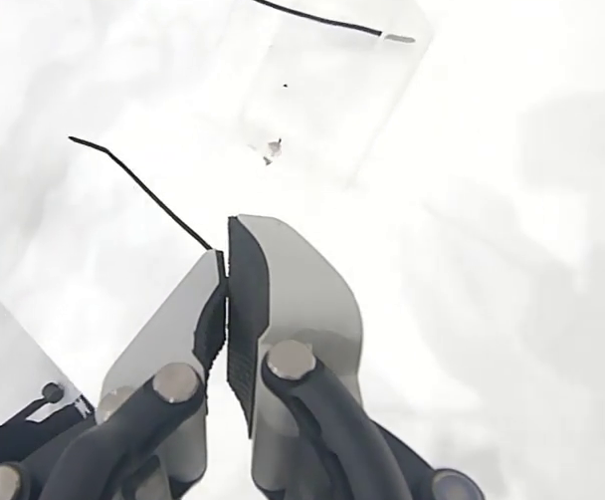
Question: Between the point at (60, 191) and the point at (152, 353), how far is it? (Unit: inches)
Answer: 14.1 inches.

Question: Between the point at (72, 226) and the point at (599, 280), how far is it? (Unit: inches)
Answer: 14.2 inches.

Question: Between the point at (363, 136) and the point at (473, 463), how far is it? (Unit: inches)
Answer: 6.5 inches.

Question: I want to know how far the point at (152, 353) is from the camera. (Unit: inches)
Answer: 3.5 inches.

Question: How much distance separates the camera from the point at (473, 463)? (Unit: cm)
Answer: 23.6 centimetres.

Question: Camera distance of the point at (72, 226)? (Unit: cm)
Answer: 38.2 centimetres.

